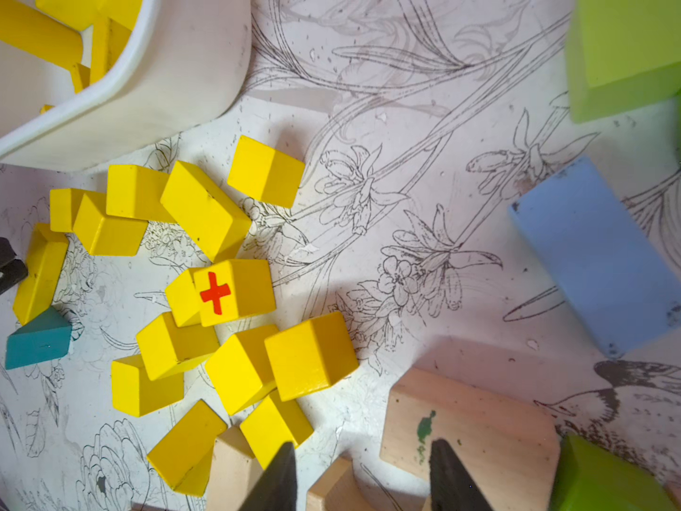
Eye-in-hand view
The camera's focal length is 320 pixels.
Which way should the yellow block located at (198, 204) be pushed to move it toward the nearest side edge of the photo, left or right?
left
If you covered the left half of this photo with your hand, would most of the yellow block located at (198, 204) still be visible?
no
